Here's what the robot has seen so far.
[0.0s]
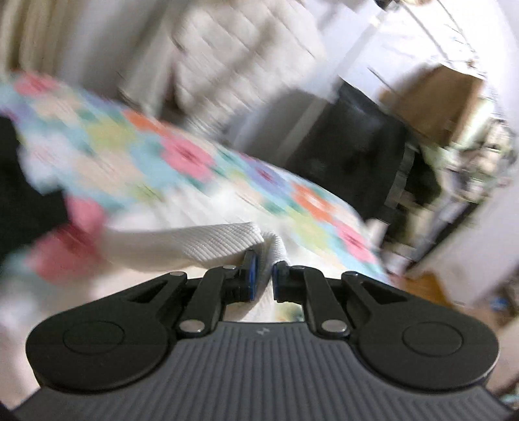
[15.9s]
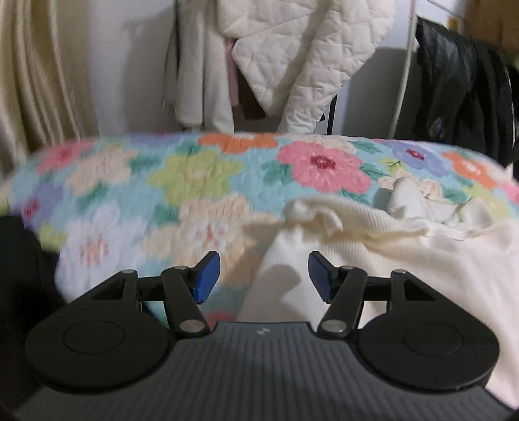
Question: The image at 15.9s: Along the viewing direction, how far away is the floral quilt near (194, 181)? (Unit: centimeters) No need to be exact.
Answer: Approx. 36cm.

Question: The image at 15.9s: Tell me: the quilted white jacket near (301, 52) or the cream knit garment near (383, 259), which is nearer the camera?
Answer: The cream knit garment.

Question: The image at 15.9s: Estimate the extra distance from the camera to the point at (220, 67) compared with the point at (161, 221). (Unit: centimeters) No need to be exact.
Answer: Approx. 32cm.

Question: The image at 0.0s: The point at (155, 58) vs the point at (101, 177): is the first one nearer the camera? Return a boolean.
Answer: False

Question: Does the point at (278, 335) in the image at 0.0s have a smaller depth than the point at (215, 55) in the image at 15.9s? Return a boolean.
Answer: True

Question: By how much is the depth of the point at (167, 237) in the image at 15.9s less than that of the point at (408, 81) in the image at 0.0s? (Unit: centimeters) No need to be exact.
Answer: 81cm.

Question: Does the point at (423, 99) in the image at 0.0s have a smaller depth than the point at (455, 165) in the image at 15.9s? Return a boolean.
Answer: False

